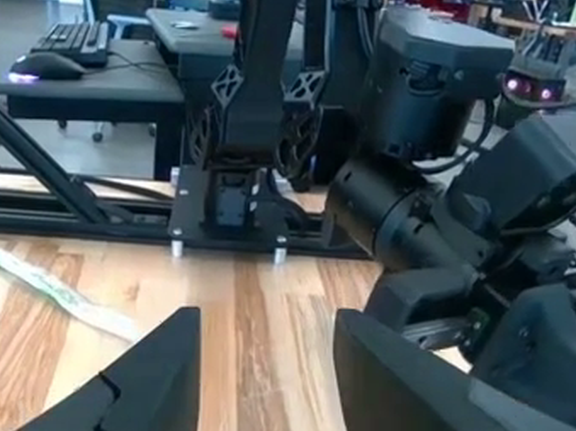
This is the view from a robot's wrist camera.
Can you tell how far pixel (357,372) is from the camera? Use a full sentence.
From the look of it, pixel (357,372) is 3.6 inches from the camera.
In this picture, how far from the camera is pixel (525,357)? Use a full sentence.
The z-distance from the camera to pixel (525,357) is 9.7 inches.
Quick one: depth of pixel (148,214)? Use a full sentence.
From the look of it, pixel (148,214) is 23.7 inches from the camera.
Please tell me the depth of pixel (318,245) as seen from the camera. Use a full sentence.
From where the picture was taken, pixel (318,245) is about 23.5 inches away.
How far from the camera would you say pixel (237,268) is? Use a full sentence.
Pixel (237,268) has a depth from the camera of 21.7 inches.
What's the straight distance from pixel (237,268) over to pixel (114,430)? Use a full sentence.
Pixel (114,430) lies at a distance from pixel (237,268) of about 19.5 inches.
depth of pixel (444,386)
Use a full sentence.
Seen from the camera, pixel (444,386) lies at a depth of 2.9 inches.
